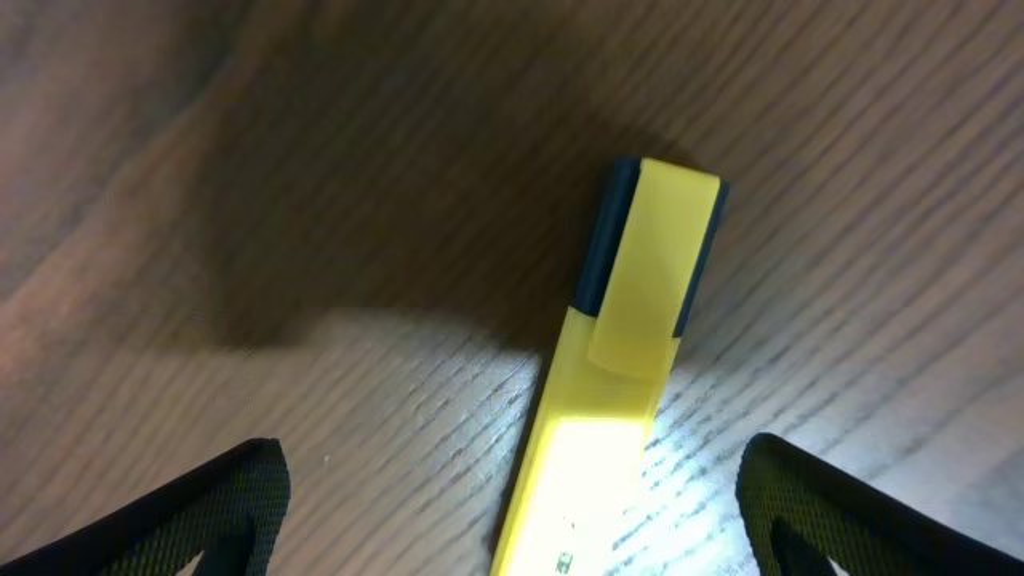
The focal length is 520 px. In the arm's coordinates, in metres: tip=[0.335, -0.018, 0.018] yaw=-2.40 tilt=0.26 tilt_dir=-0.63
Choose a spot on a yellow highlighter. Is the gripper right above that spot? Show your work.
Yellow highlighter: at (642, 288)
Where the gripper would land: (514, 408)
Error right in the picture ≈ 0.026 m
Error up in the picture ≈ 0.033 m
Picture right, in the arm's axes = (cos(yaw), sin(yaw)) = (cos(-2.40), sin(-2.40)) = (-0.737, -0.675)
Picture up, in the arm's axes = (-sin(yaw), cos(yaw)) = (0.675, -0.737)
Move = error right × picture right + error up × picture up = 0.026 × (-0.737, -0.675) + 0.033 × (0.675, -0.737) = (0.003, -0.042) m
Target = tip + move = (0.335, -0.018) + (0.003, -0.042) = (0.338, -0.060) m
Distance to move = √(0.003² + (-0.042)²) = 0.042 m
Lined up (within 0.02 m)? 0.042 ≥ 0.02, so no
